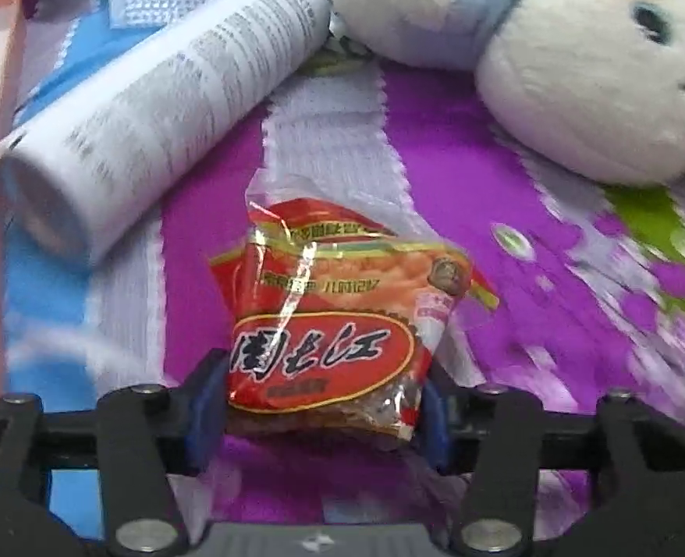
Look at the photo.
Question: In terms of distance from the camera, does the point at [132, 257] exceed the point at [124, 349]? (yes/no)
Answer: yes

Question: In terms of distance from the camera, does the point at [238, 46] exceed the point at [501, 516]? (yes/no)
Answer: yes

Question: In terms of distance from the camera, does the point at [115, 519] exceed the point at [387, 186]? (yes/no)
Answer: no

Question: Quick one: depth of the point at [605, 327]? (Unit: inches)
Answer: roughly 8.3 in

Question: what's the real distance the point at [132, 257] to the point at [124, 349]
(Unit: inches)
Answer: roughly 1.8 in

Question: How far are the point at [605, 327] and the point at [115, 519] from each other? (Unit: inches)
Answer: roughly 7.8 in

